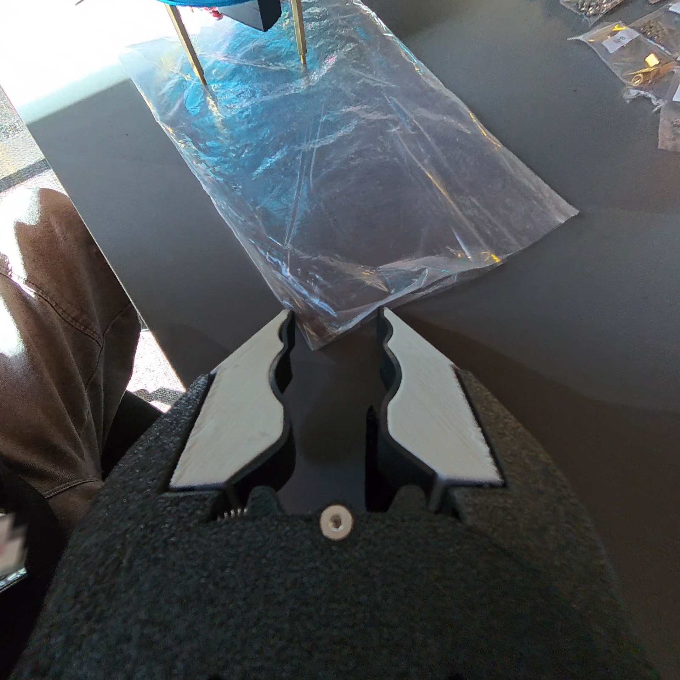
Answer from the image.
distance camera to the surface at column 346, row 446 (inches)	5.5
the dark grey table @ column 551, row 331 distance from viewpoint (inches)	5.9
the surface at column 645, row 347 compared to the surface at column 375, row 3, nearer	surface at column 645, row 347
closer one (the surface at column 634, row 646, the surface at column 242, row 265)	surface at column 634, row 646
